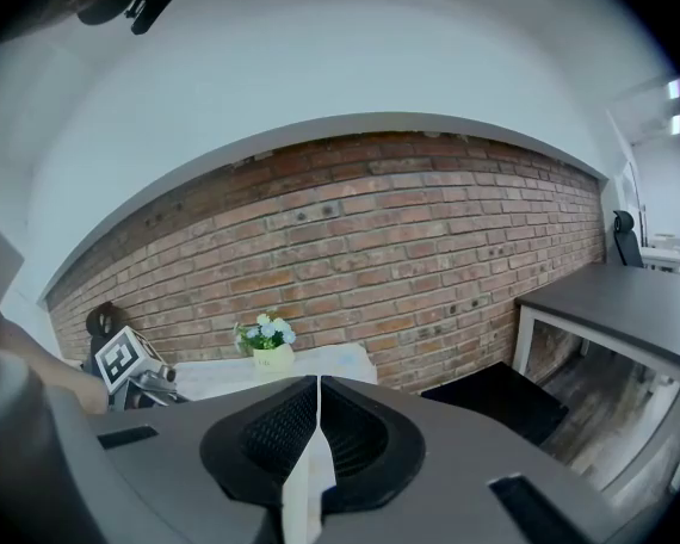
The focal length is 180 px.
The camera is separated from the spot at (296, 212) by twenty-two inches.
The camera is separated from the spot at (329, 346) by twenty-three inches.
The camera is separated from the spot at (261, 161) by twenty-one inches.
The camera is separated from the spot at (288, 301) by twenty-two inches.
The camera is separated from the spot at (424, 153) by twenty-two inches.
